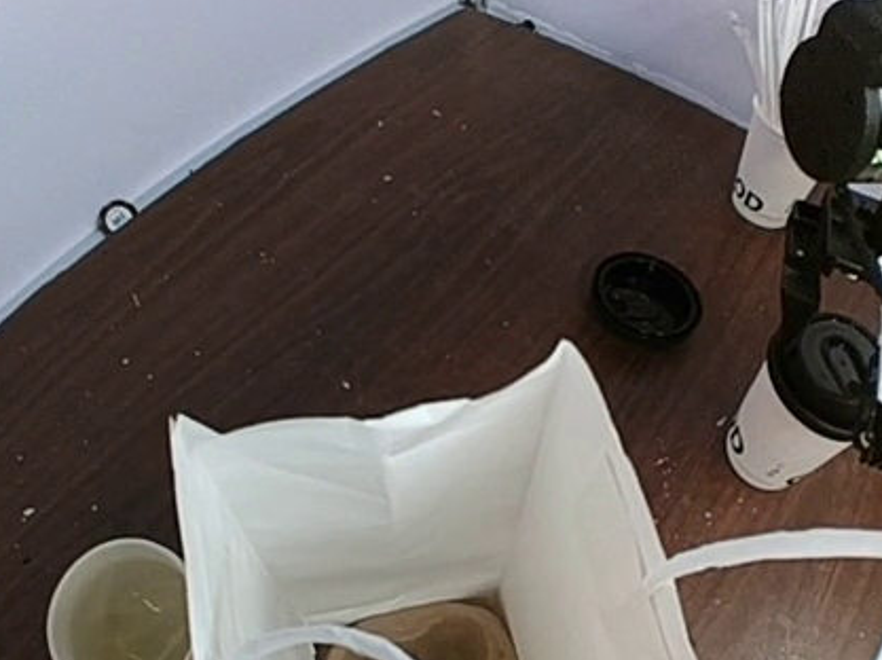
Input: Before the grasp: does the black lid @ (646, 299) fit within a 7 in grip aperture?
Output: yes
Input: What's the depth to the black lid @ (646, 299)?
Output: Close to 21.6 in.
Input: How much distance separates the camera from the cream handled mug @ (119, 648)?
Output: 14.6 in or so.
